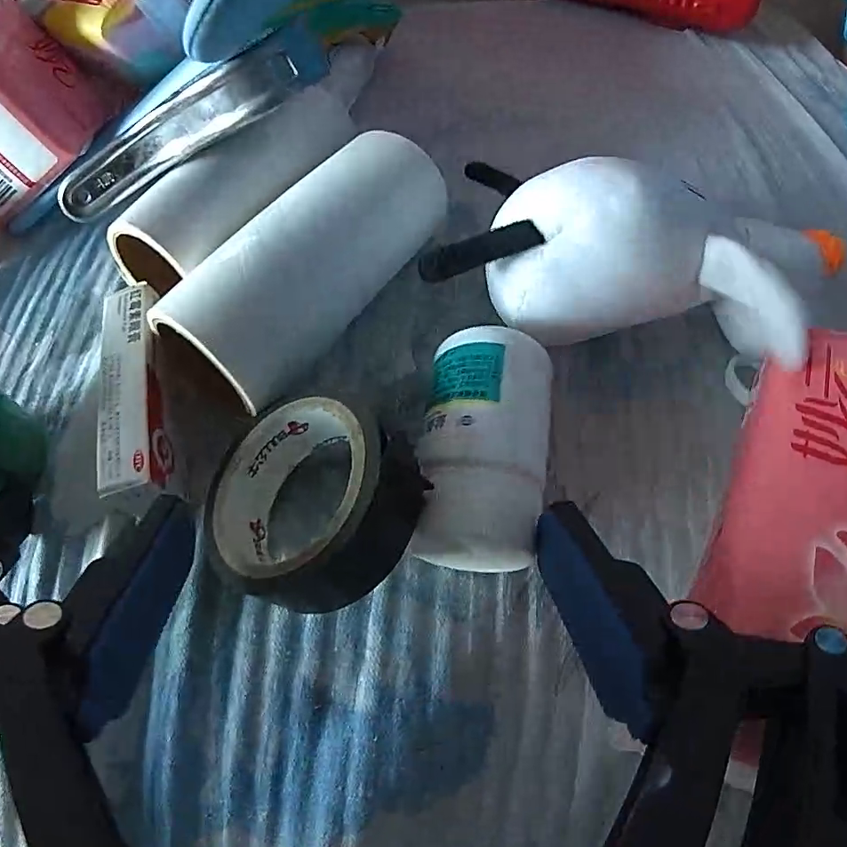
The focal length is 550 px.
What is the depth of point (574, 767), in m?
0.105
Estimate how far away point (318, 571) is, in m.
0.109
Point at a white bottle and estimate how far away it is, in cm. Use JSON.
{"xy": [482, 451], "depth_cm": 12.2}
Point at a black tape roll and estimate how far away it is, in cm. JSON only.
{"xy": [358, 547], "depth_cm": 10.9}
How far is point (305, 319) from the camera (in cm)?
15.3
